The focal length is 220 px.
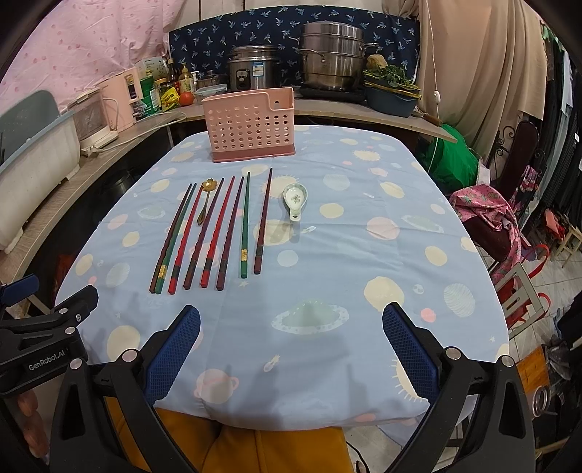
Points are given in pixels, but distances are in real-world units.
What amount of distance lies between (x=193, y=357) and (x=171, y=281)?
0.10 meters

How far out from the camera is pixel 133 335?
0.635 ft

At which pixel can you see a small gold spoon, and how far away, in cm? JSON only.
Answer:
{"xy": [206, 198], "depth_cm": 36.2}

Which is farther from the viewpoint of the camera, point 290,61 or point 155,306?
point 290,61

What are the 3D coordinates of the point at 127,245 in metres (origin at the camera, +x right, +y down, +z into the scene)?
(-0.263, 0.002, 0.288)

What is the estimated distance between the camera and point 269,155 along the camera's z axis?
46.0 cm

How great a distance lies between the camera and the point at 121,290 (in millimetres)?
232

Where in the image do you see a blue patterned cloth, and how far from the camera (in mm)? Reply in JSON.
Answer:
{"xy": [346, 233], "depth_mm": 296}

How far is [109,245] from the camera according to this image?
289 mm

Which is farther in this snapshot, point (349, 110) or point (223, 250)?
point (349, 110)

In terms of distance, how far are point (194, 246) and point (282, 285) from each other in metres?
0.14

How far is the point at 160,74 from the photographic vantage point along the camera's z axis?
86.4 centimetres

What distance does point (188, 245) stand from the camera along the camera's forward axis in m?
0.29

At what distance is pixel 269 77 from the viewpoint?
0.83 metres

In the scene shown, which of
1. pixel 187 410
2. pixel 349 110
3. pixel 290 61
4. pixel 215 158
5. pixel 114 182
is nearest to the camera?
pixel 187 410

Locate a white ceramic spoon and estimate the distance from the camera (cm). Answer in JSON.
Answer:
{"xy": [295, 198], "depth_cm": 34.9}

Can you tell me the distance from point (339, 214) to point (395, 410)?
26.5 centimetres

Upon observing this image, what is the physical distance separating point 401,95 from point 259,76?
2.024 ft

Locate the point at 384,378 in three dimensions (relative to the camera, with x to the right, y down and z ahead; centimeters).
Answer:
(8.5, 12.4, 16.9)

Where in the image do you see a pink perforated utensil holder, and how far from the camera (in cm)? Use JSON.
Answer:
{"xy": [251, 126], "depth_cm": 40.9}

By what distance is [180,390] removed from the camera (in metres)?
0.16
